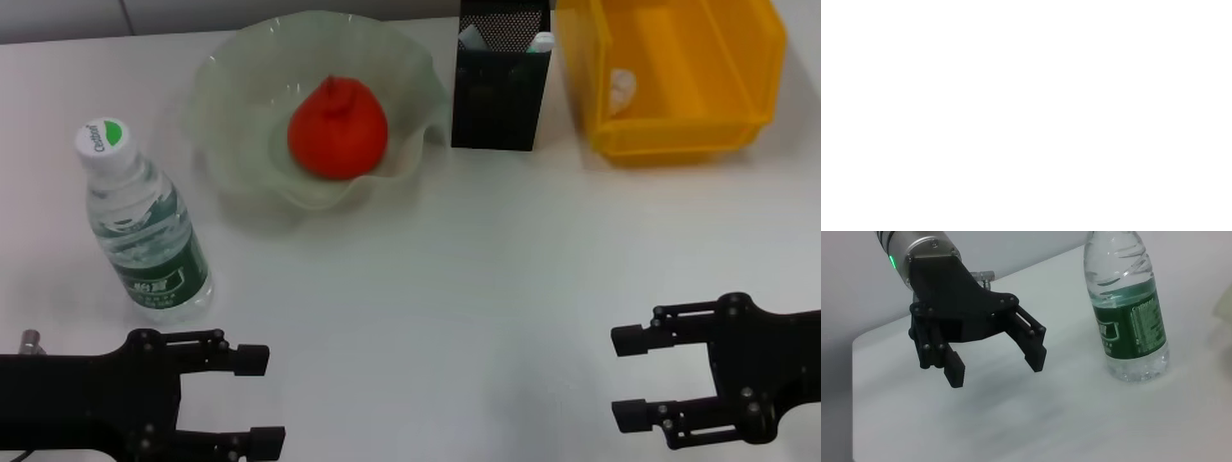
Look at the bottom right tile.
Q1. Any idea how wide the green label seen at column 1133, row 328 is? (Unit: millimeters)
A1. ~56 mm

